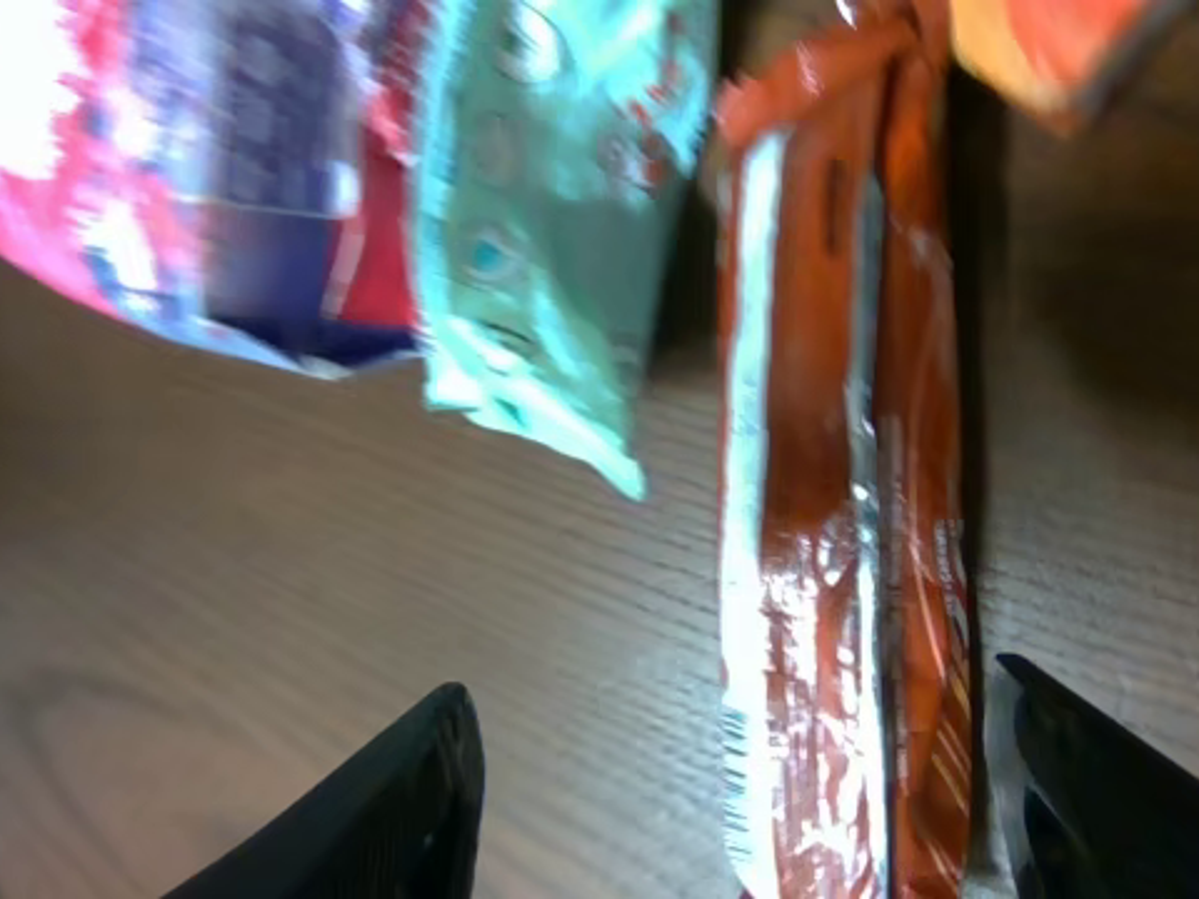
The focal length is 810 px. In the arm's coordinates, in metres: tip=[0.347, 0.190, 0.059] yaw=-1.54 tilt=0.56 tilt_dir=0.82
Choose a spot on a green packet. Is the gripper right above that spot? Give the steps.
Green packet: at (563, 88)
Spot straight below the gripper: (801, 657)
Gap right in the image ≈ -0.040 m
Gap up in the image ≈ 0.092 m
Image right, in the arm's axes = (cos(yaw), sin(yaw)) = (cos(-1.54), sin(-1.54)) = (0.031, -1.000)
Image up, in the arm's axes = (-sin(yaw), cos(yaw)) = (1.000, 0.031)
Move = gap right × image right + gap up × image up = -0.040 × (0.031, -1.000) + 0.092 × (1.000, 0.031) = (0.091, 0.043) m
New position = tip + move = (0.347, 0.190) + (0.091, 0.043) = (0.438, 0.233) m
Length of the move = √(0.091² + 0.043²) = 0.101 m
Lined up (within 0.02 m)? 0.101 ≥ 0.02, so no
